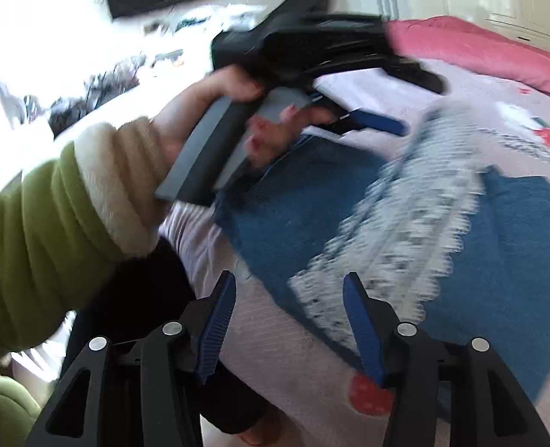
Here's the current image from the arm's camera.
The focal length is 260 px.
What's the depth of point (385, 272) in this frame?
15.6 centimeters

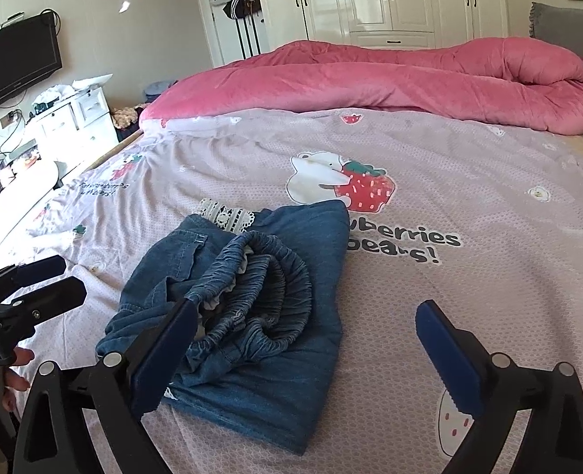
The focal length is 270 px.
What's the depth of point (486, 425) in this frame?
3.9 centimeters

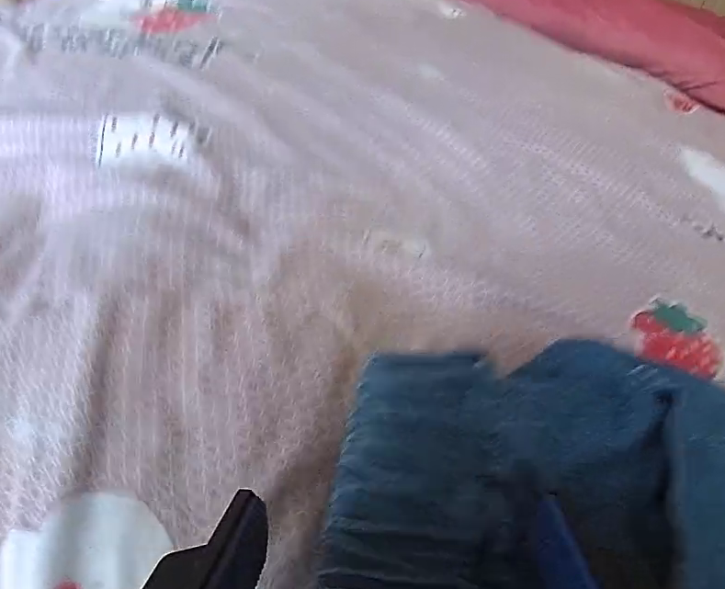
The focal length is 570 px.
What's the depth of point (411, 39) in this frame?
51.1 centimeters

